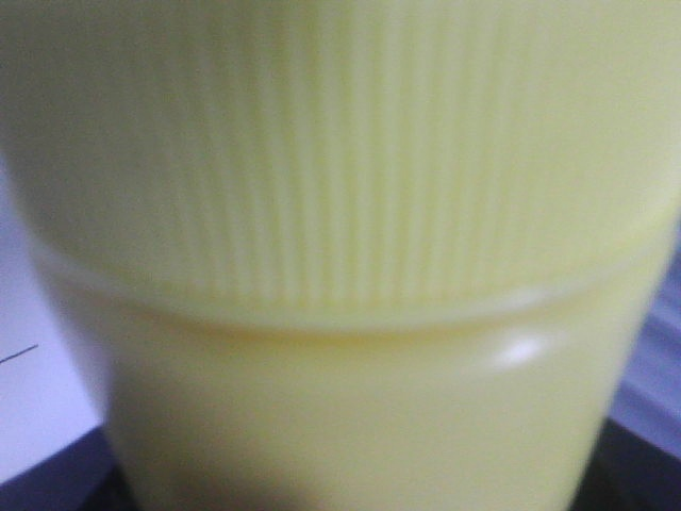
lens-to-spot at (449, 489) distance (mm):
71
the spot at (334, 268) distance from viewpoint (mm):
92
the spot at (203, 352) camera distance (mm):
74
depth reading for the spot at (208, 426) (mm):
75
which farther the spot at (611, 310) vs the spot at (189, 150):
spot at (611, 310)
